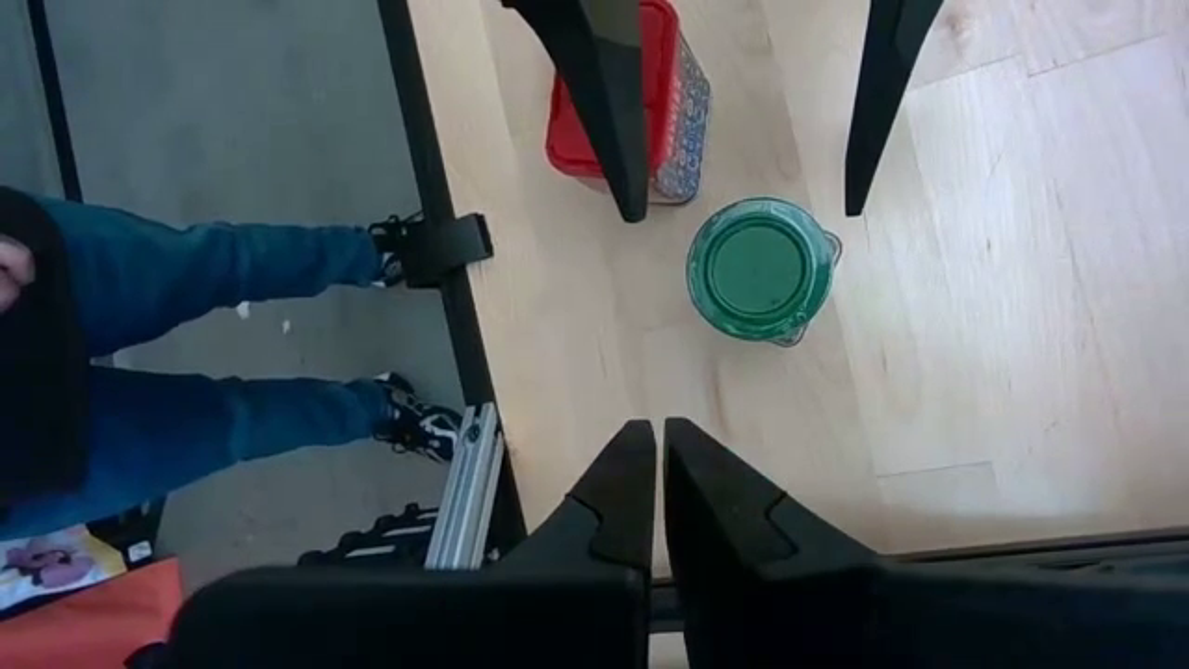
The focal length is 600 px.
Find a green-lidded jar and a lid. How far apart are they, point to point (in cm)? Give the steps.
Green-lidded jar: pixel (766, 253), depth: about 18.5 cm
Lid: pixel (567, 145), depth: about 23.3 cm
Offset across the image: about 8.0 cm
Depth offset = 23.3 - 18.5 = 4.8 cm
Straight-line distance = sqrt(offset across the image^2 + depth offset^2) = sqrt(8.0^2 + 4.8^2) = 9.3 cm
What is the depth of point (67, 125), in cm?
167.6
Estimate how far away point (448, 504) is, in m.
0.30
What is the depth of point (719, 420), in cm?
29.9
